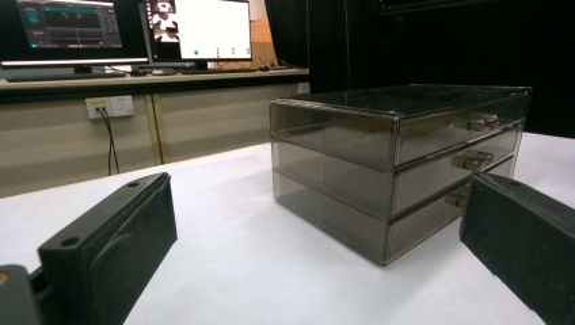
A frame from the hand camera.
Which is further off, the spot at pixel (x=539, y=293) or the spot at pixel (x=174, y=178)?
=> the spot at pixel (x=174, y=178)
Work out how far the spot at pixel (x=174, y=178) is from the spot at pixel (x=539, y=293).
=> 0.358m
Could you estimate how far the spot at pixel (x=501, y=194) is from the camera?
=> 0.071m
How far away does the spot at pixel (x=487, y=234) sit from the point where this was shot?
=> 0.074m
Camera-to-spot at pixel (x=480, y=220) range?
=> 0.076m
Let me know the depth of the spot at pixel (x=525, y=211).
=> 0.064m
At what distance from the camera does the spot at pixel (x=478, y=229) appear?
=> 0.077m
